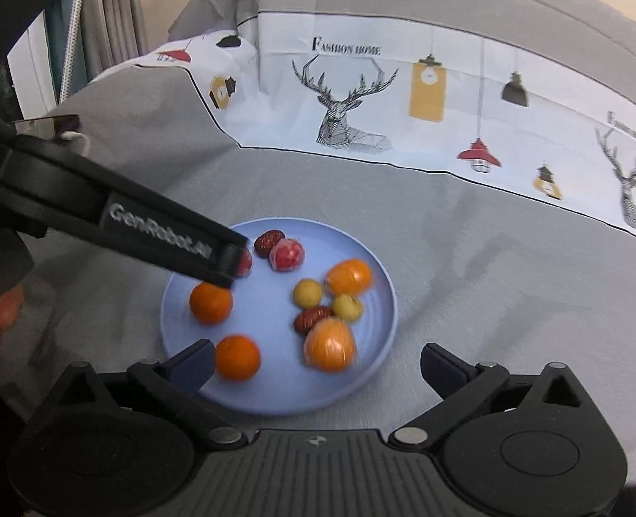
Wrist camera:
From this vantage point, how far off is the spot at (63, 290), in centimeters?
24.4 cm
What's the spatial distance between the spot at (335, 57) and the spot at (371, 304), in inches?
18.8 in
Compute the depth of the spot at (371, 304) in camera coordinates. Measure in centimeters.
27.2 cm
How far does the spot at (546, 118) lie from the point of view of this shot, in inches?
17.3 in
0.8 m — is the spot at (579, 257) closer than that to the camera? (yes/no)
yes
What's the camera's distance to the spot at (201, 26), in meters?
0.588 m
